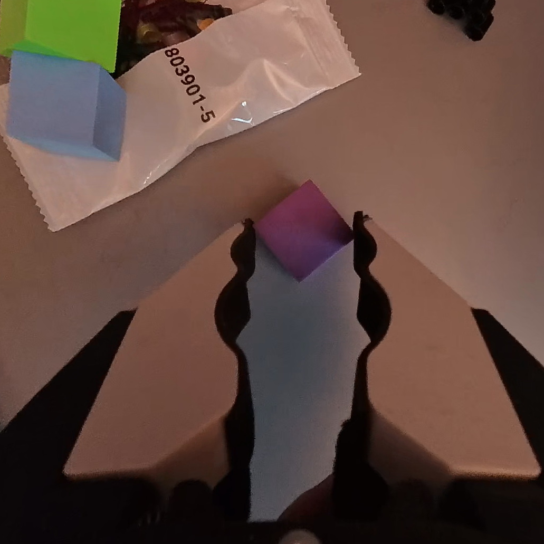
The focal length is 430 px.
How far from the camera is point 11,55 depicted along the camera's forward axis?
0.14 meters

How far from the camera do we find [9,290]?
0.17m

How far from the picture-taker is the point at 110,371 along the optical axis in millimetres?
81

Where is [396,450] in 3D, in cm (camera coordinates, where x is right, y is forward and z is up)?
(2.1, 6.8, -2.9)

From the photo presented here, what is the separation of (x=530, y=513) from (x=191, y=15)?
17.5cm

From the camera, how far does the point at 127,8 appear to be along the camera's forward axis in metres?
0.16

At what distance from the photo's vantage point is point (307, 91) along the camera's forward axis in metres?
0.16

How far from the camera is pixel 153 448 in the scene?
2.66 inches

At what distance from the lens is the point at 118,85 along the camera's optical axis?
0.15m

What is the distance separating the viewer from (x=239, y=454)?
0.08m

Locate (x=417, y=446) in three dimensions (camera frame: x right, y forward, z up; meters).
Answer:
(0.023, 0.065, -0.027)

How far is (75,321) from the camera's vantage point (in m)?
0.17

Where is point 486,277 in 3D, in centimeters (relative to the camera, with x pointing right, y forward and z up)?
(8.7, 16.3, -0.2)
